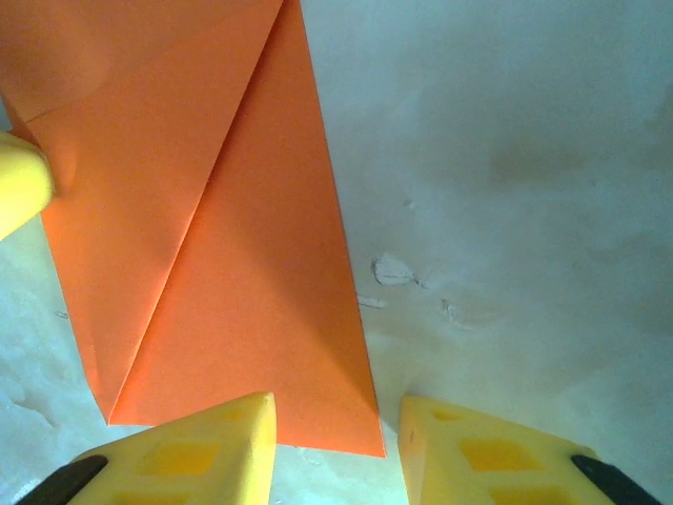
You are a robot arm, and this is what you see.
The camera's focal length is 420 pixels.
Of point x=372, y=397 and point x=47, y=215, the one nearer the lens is point x=372, y=397.
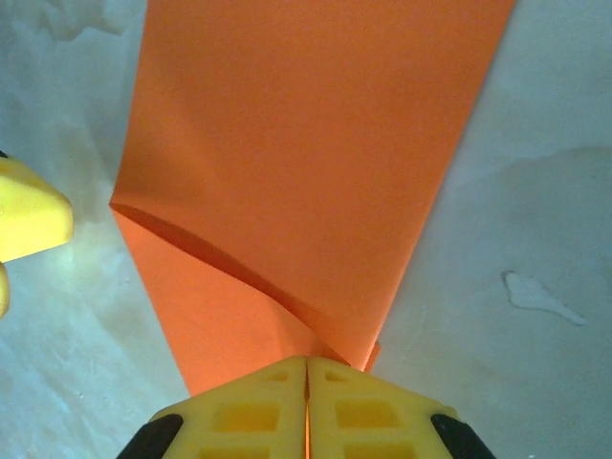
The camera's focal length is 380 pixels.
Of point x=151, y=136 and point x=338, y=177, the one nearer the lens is point x=338, y=177.
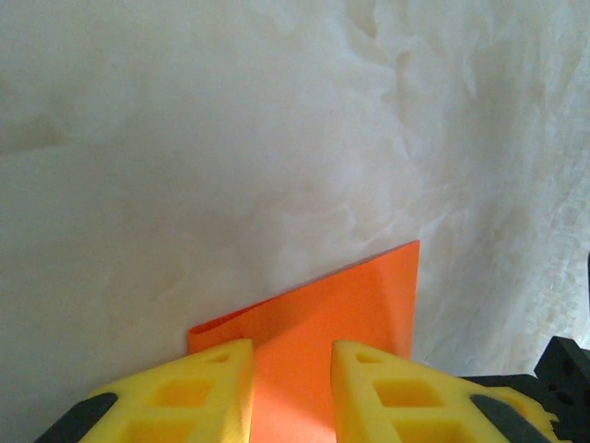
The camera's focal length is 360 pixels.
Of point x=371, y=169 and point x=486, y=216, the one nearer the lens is point x=371, y=169.
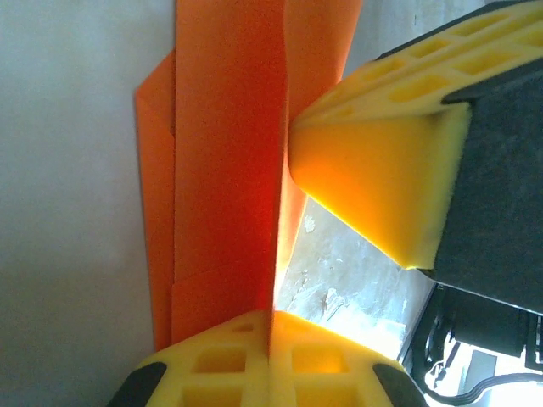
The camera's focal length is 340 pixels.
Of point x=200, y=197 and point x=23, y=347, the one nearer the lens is point x=23, y=347.
